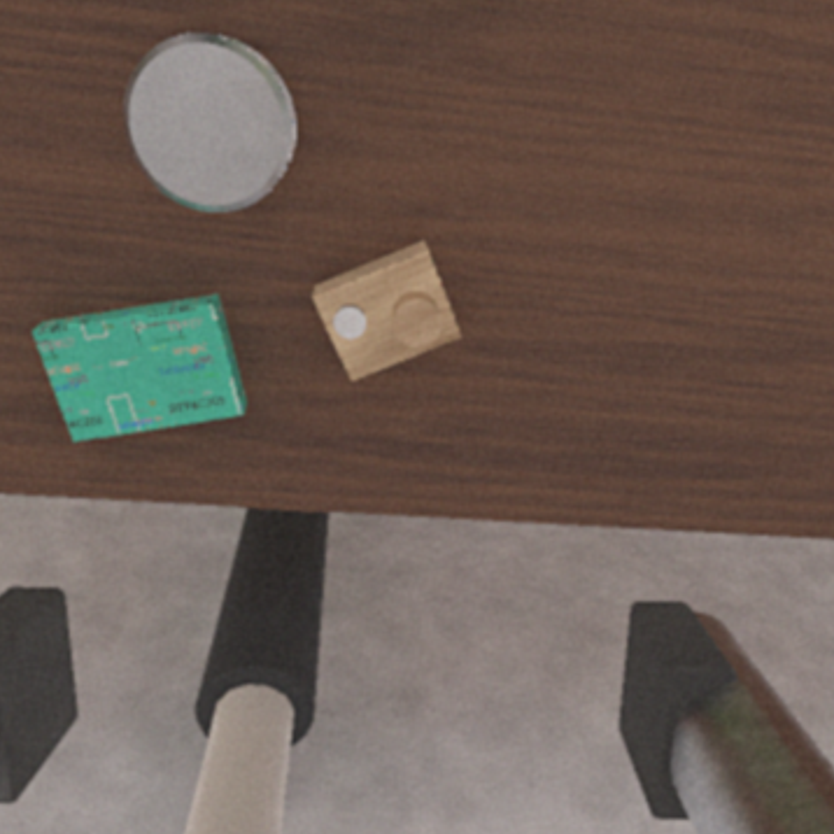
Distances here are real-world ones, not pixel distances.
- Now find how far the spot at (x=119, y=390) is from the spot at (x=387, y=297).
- About 17.2 cm.
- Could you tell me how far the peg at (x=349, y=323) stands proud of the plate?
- About 0.8 cm.
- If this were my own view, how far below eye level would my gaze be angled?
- About 66°.
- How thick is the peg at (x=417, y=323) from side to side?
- About 2.8 cm.
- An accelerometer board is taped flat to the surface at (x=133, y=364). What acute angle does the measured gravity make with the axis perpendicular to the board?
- About 0°.
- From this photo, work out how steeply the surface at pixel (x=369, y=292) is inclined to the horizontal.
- About 1°.
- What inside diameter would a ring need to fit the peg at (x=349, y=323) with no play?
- About 1.9 cm.
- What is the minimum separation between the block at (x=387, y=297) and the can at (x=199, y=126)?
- About 6.0 cm.
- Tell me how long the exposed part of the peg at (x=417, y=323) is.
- About 1.9 cm.
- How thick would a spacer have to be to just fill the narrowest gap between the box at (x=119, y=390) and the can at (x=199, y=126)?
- About 5.3 cm.
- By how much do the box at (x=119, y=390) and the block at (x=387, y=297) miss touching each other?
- About 5.8 cm.
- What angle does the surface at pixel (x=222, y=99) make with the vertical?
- About 90°.
